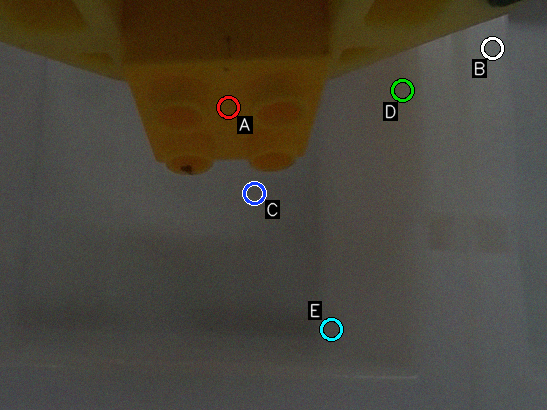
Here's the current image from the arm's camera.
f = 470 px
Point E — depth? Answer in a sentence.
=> The estimated depth of point E from the camera is 143 millimetres.
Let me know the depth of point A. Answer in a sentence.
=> The distance from the camera to point A comes out to 84 millimetres.
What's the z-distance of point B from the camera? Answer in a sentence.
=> Seen from the camera, point B lies at a depth of 99 millimetres.
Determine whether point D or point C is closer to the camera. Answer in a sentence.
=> For point D versus point C, closer to the camera is point D.
